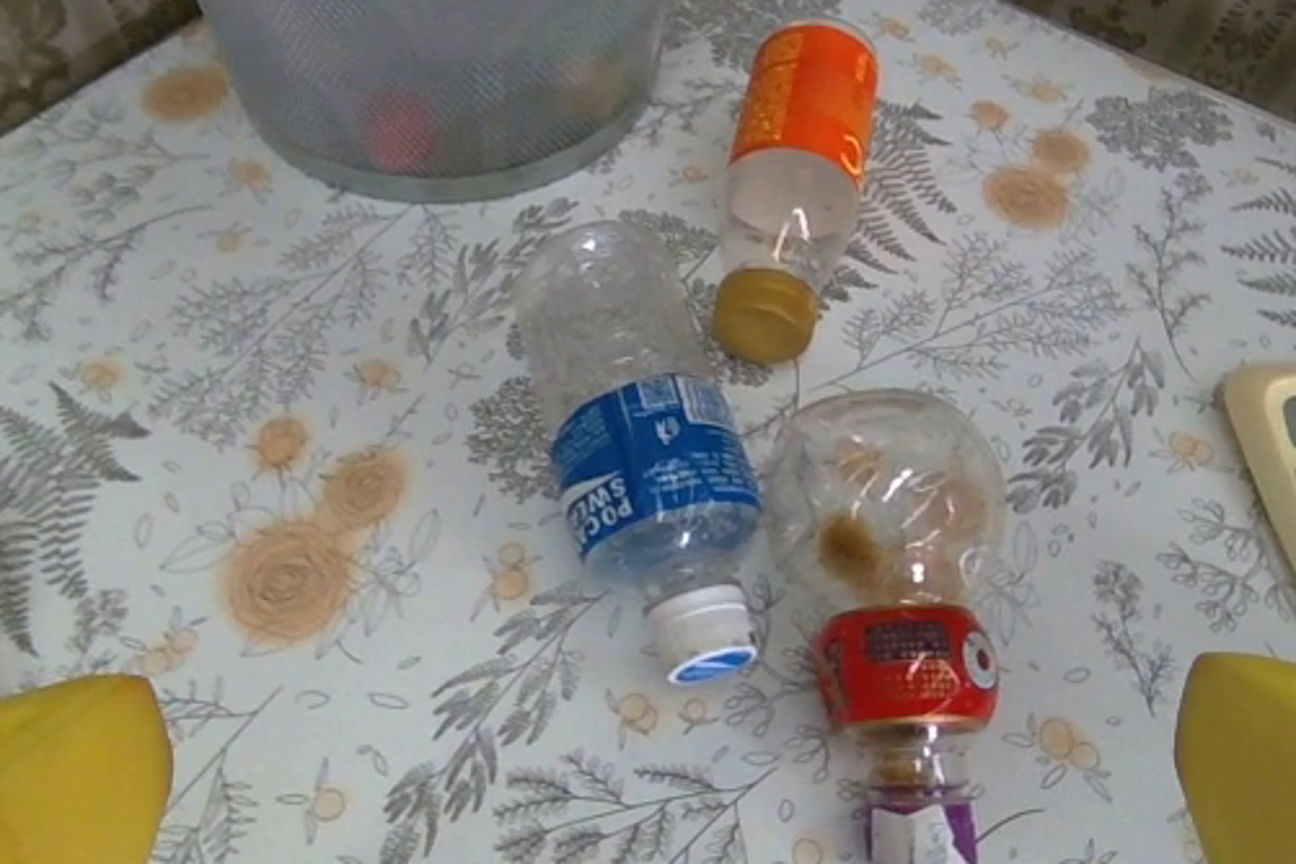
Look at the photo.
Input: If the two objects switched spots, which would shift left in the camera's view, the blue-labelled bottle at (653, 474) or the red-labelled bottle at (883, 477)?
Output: the red-labelled bottle
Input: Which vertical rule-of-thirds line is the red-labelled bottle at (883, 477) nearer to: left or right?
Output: right
